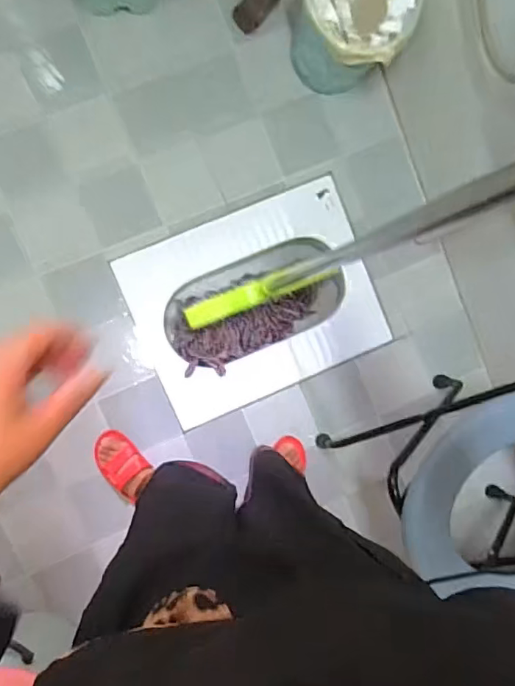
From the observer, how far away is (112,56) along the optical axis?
128.9 cm

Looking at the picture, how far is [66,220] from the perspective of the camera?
123.3 cm

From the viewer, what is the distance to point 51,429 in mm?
330

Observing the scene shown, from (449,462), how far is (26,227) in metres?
0.988

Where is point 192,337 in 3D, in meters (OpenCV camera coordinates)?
(-0.157, -0.009, 1.305)

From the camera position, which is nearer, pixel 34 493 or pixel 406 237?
pixel 34 493

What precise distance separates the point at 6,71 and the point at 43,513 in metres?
1.011

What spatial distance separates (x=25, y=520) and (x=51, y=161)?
80.9 centimetres

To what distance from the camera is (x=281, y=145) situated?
4.496 feet

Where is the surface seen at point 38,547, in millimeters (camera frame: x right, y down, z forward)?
(-525, 491, 1228)

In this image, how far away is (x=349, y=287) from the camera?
1.383 meters

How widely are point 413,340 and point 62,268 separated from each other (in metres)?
0.860

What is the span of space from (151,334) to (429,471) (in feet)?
2.296

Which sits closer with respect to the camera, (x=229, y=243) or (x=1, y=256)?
(x=1, y=256)

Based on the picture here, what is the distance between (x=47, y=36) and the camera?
127.0cm

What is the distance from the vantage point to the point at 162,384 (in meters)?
1.267

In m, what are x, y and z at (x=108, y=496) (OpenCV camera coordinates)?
(-0.375, 0.388, 1.309)

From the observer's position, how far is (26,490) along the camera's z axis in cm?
121.1

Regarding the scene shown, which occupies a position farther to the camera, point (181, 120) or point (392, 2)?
point (181, 120)

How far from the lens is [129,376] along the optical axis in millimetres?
1261

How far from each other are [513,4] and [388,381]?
2.517 ft
